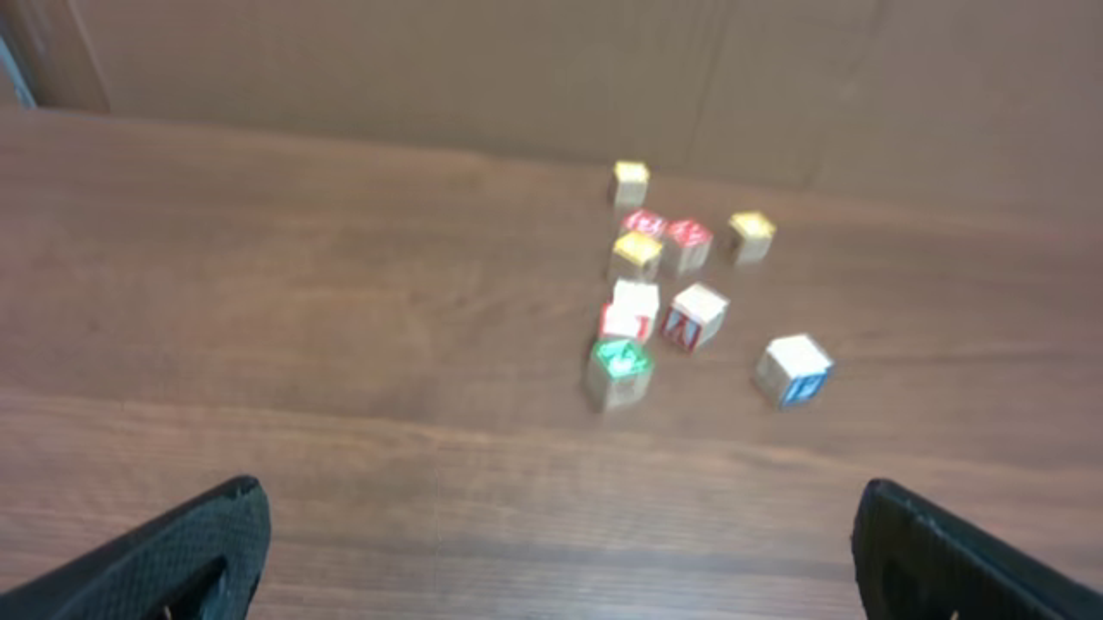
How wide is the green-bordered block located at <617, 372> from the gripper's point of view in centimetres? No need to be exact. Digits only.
4
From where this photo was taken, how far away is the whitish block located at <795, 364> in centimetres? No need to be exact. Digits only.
37
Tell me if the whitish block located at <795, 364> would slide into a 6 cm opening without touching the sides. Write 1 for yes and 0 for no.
1
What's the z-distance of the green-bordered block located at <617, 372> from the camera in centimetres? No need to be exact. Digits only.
34
